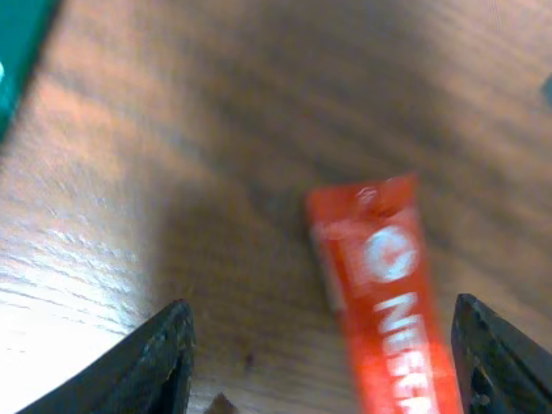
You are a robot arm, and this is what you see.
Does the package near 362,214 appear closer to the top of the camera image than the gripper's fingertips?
yes
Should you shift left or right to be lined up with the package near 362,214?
right
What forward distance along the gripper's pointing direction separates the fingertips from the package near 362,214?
0.041 meters
